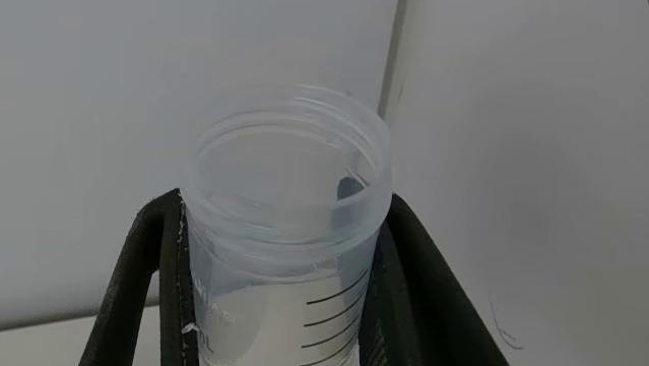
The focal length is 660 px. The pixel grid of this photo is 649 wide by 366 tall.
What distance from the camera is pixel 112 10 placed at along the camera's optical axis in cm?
26.3

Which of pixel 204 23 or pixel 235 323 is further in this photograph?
pixel 204 23

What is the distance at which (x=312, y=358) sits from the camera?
0.149 metres

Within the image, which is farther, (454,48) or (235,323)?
(454,48)

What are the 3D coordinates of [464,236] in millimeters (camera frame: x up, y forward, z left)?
(-23, 291, -57)

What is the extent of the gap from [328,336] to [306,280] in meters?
0.019

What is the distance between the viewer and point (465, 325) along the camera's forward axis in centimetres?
12.5

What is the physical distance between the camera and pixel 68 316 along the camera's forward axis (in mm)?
381

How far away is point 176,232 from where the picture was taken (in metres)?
0.147

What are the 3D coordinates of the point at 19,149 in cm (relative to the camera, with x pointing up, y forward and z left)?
(1.6, 29.3, 14.2)

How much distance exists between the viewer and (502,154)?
0.254m

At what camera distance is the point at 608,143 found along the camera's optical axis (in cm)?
20.2

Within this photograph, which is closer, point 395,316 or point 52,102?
point 395,316

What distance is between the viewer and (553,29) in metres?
0.218

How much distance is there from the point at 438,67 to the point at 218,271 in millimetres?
180

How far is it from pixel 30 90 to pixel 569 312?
0.744 feet

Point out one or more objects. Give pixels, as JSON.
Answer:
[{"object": "emptied clear graduated tube", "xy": [286, 269]}]

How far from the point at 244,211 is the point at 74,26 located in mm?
173
